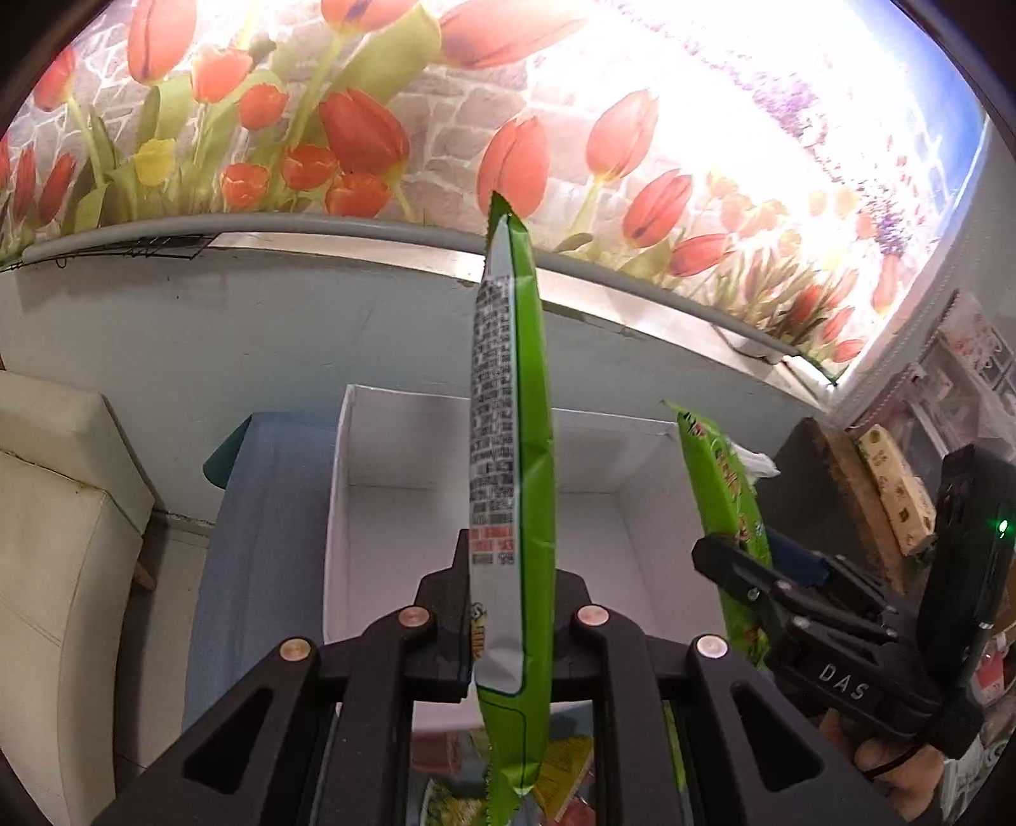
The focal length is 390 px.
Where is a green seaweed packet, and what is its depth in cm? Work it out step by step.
Position in the image: (514, 445)
Endpoints: (469, 510), (555, 508)
Size in the image = √((555 - 469)² + (510 - 508)²) = 86 px
Real size ≈ 1.6 cm
Distance = focal length · real size / size in the image = 390 · 1.6 / 86 = 7.3 cm
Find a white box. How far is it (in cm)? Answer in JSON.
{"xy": [393, 457], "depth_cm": 30.3}
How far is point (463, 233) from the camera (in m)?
0.309
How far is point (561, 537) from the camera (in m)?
0.360
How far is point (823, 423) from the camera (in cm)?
55.8
